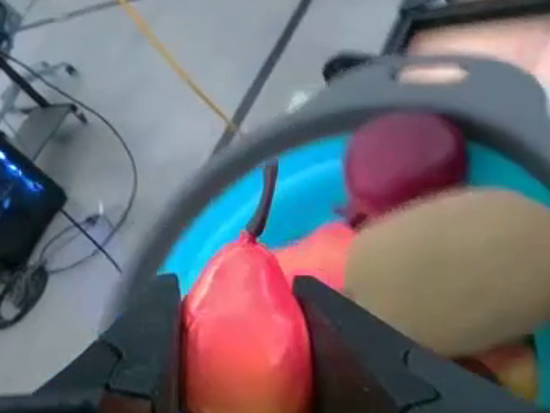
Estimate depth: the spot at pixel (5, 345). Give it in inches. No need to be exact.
About 78 inches

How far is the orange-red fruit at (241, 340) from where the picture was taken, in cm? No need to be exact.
About 9 centimetres

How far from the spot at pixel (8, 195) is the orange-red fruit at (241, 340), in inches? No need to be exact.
About 95 inches

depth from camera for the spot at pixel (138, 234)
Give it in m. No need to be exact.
About 2.03 metres

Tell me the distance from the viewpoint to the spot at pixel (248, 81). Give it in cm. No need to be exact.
About 229 centimetres

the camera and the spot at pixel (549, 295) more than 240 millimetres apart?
Nope

